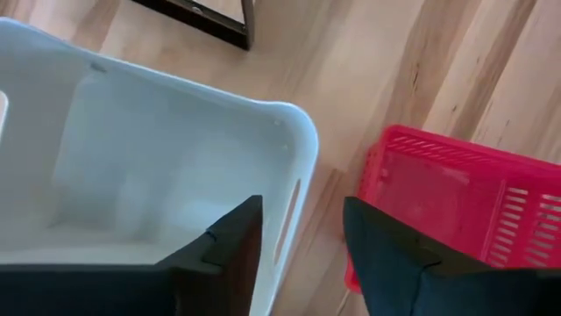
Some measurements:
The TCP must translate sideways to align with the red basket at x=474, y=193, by 15.6 cm right.
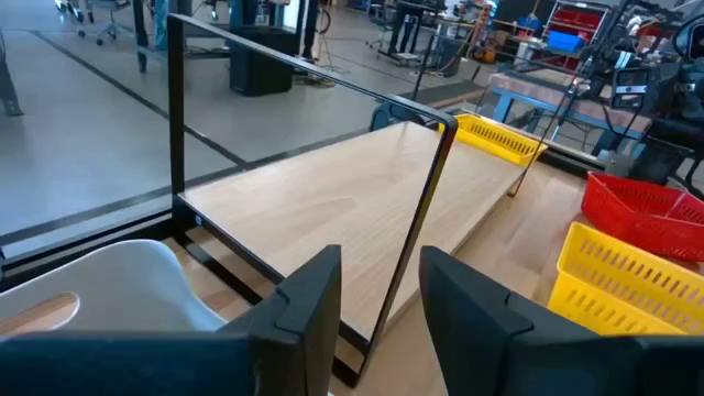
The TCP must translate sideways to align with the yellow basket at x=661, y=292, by 28.4 cm right.
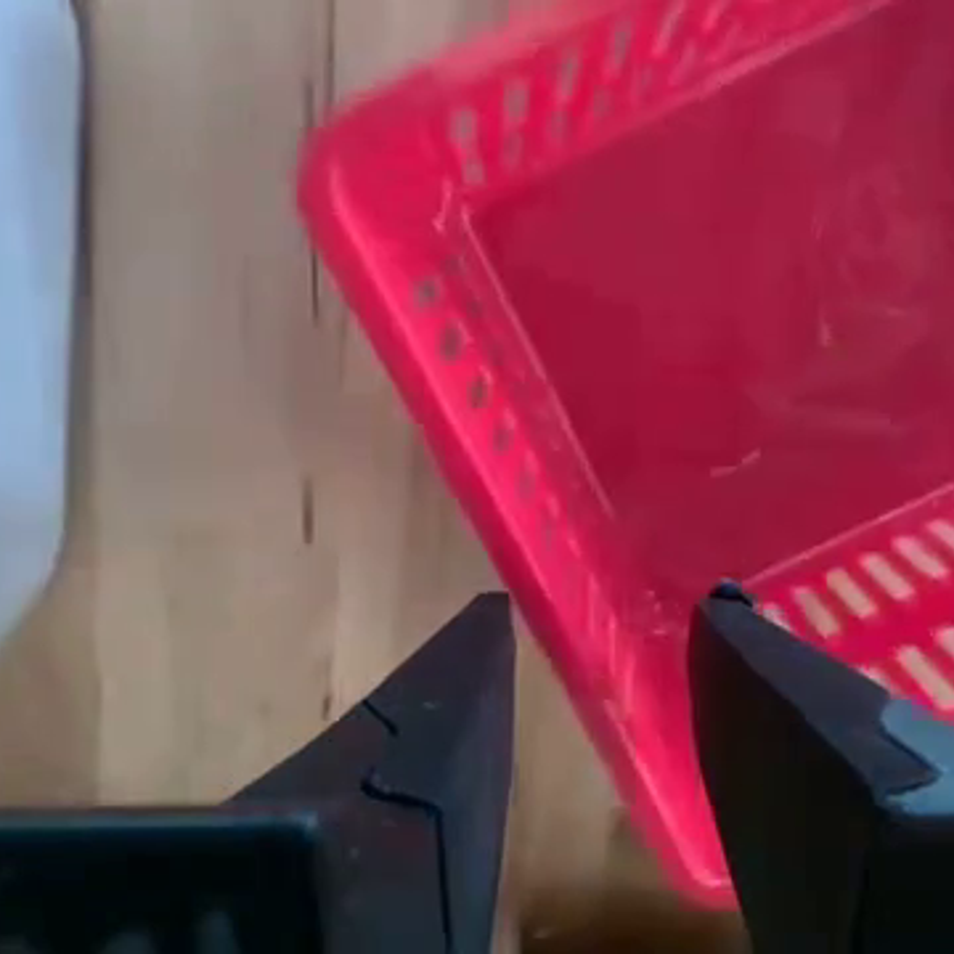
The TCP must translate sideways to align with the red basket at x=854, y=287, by 4.8 cm right.
